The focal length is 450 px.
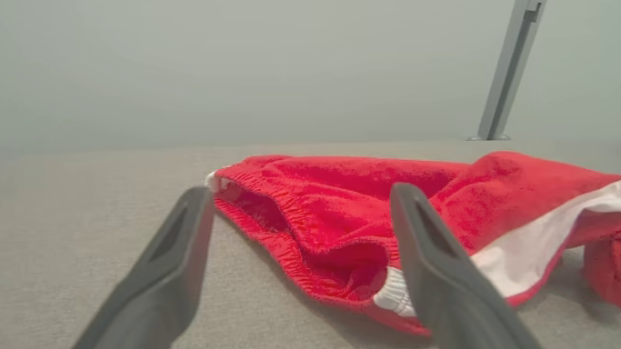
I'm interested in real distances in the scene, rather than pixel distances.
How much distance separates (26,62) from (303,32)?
0.419m

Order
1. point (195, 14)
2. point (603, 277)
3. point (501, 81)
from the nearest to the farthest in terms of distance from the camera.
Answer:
point (603, 277) → point (195, 14) → point (501, 81)

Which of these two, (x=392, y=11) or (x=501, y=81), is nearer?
(x=392, y=11)

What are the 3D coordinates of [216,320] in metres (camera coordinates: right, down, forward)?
(-0.052, 0.082, 0.250)

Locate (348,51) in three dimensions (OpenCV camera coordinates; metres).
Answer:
(0.064, -0.208, 0.748)

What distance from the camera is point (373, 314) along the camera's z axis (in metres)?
0.234

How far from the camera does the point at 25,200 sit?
0.340 meters

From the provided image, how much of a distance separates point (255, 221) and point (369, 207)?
0.267 ft

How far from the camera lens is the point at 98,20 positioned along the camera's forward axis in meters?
0.641

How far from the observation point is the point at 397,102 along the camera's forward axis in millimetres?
815

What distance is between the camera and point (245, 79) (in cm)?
73.3

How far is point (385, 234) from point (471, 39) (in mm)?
616

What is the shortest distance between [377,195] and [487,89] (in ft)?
1.976

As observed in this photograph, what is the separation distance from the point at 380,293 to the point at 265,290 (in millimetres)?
81

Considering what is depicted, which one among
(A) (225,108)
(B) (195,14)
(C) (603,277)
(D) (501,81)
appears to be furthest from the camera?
(D) (501,81)

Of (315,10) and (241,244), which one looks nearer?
(241,244)

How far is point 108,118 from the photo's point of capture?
2.347 ft

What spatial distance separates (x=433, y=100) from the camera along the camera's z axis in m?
0.830

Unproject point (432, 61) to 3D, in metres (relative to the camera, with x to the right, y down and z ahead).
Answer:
(0.217, -0.202, 0.792)

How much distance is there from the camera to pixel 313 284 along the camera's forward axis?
269mm

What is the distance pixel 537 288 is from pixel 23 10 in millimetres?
709

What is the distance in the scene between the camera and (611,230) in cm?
25.9

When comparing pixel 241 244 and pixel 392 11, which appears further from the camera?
pixel 392 11
